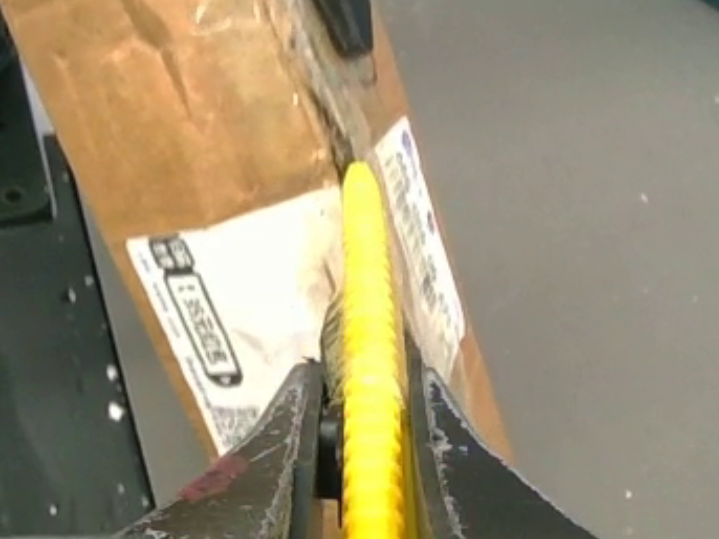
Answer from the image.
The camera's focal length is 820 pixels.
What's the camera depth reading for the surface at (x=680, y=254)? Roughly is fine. 43 cm
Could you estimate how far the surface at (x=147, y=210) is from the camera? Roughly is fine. 20 cm
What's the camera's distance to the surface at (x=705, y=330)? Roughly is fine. 41 cm
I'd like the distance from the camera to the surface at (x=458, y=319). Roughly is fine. 26 cm
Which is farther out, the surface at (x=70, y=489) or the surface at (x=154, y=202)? The surface at (x=70, y=489)
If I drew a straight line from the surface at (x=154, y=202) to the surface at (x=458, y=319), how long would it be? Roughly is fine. 11 cm
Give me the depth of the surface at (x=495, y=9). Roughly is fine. 51 cm
